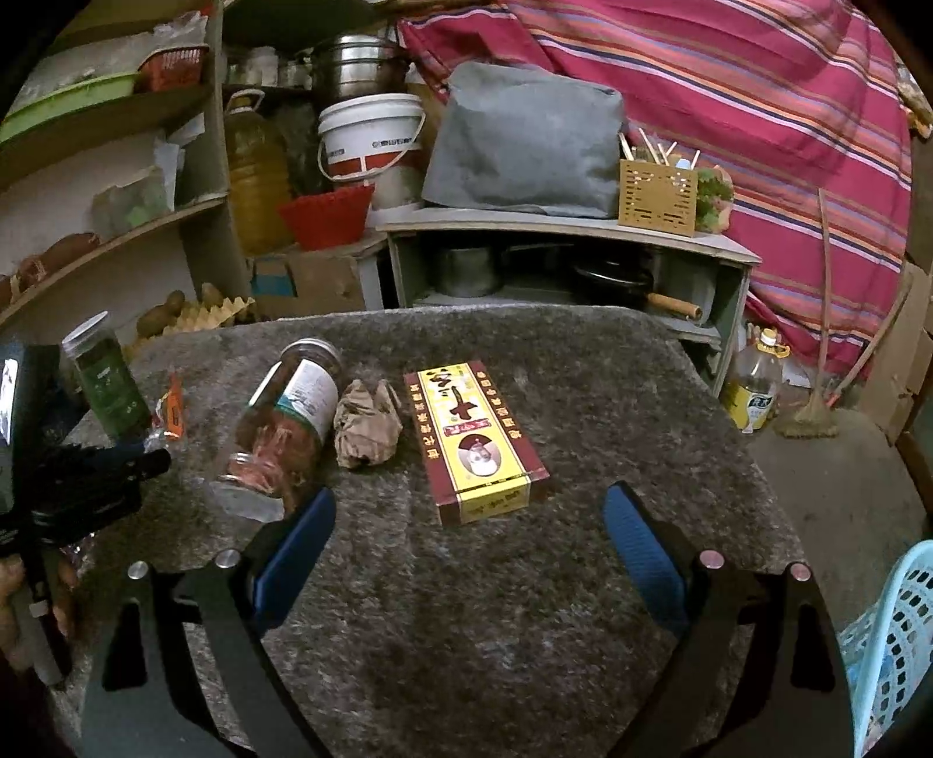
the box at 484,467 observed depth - 182mm.
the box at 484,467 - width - 57mm.
